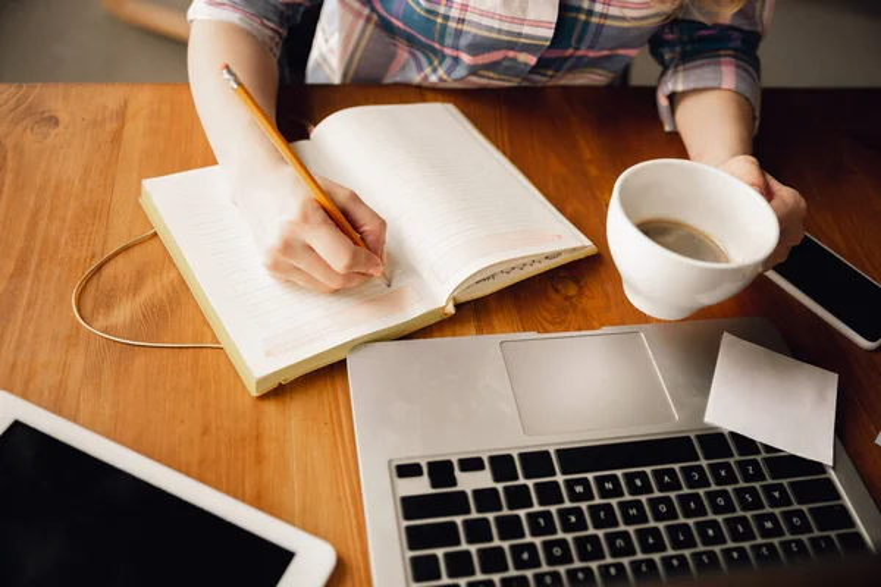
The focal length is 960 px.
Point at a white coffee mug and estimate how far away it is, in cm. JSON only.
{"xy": [699, 212], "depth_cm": 63.8}
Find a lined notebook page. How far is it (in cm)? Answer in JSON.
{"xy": [265, 298], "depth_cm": 63.1}
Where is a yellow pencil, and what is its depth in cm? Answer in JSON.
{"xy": [291, 157], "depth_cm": 62.9}
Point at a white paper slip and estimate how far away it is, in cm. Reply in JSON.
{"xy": [774, 399], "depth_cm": 63.8}
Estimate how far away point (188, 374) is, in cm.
60.5
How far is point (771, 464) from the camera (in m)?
0.610
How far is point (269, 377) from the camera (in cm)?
59.1
